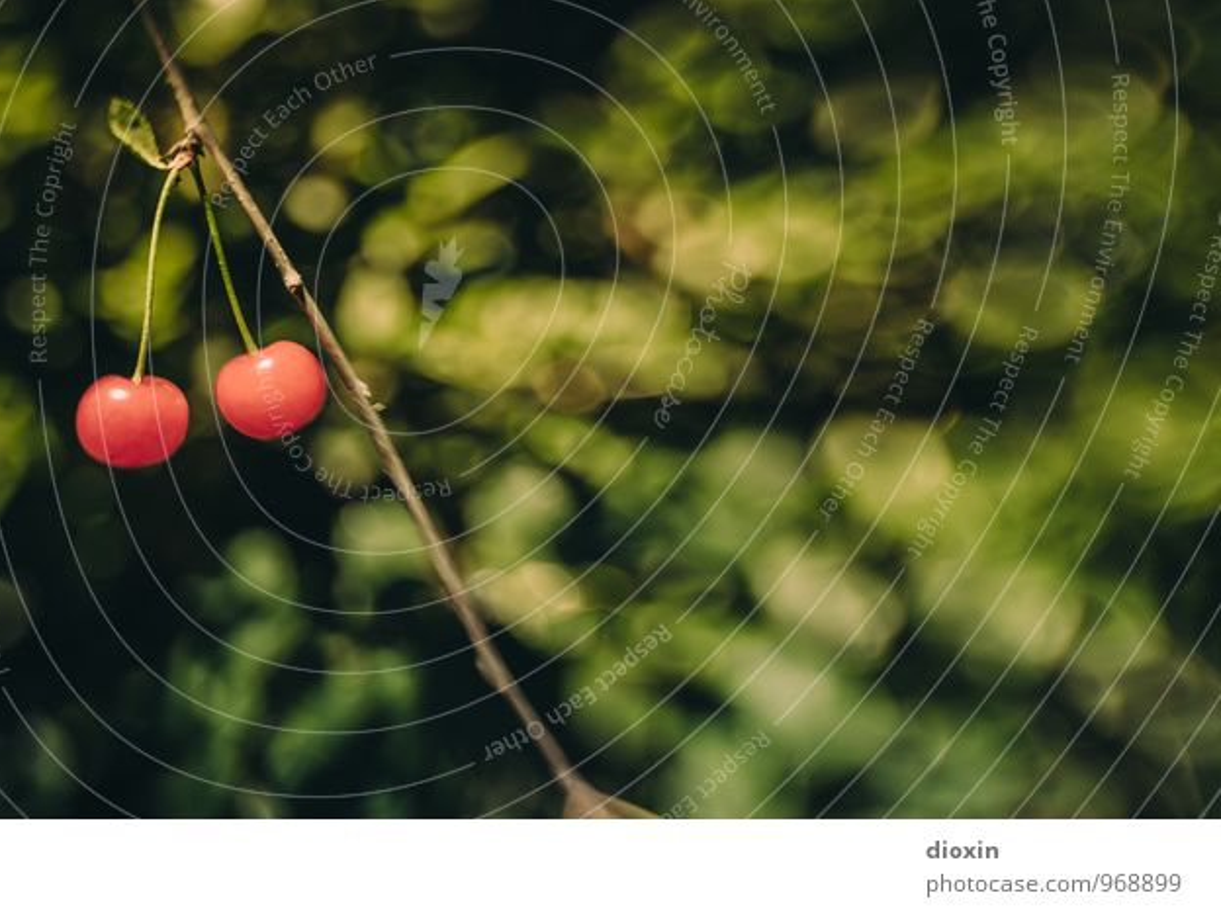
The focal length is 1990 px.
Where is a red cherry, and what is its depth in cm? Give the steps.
Position in the image: (132, 421)
Edges: (75, 423), (186, 419)
Size in pixels = √((186 − 75)² + (423 − 419)²) = 111 px
Real size ≈ 2.1 cm
Distance = focal length × real size / size in pixels = 1990 × 2.1 / 111 = 37.6 cm
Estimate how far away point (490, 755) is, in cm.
40.6
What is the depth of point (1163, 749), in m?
0.406
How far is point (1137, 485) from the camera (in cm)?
40.0
